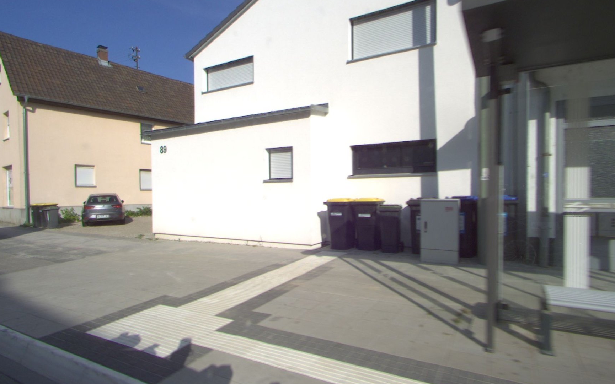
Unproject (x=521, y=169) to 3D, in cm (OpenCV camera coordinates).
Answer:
(394, -40, 651)

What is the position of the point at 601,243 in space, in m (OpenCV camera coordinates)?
(4.34, 0.74, 5.23)

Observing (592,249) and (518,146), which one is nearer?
(592,249)

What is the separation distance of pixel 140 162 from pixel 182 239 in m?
13.4

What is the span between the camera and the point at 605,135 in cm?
522

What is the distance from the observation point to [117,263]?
708 centimetres

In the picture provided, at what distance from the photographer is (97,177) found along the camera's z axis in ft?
63.6

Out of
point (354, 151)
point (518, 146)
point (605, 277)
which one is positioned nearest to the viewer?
point (605, 277)

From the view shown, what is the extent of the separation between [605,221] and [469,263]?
6.28 ft

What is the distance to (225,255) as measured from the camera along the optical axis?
7.31 metres

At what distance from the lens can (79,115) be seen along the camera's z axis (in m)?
18.7

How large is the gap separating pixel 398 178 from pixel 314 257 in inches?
100

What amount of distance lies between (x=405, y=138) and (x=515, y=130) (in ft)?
6.56

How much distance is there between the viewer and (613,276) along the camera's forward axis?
503 cm

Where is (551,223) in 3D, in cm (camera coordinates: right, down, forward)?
(373, 46, 539)

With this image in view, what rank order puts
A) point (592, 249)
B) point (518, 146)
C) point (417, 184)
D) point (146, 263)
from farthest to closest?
point (417, 184) > point (146, 263) > point (518, 146) > point (592, 249)

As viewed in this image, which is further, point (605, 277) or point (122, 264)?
point (122, 264)

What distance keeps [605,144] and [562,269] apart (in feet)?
6.14

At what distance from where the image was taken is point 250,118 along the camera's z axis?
8.49 m

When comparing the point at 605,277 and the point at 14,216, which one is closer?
the point at 605,277

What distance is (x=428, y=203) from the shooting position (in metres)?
6.05

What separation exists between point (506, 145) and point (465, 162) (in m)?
3.74

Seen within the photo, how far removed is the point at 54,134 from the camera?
17790 mm
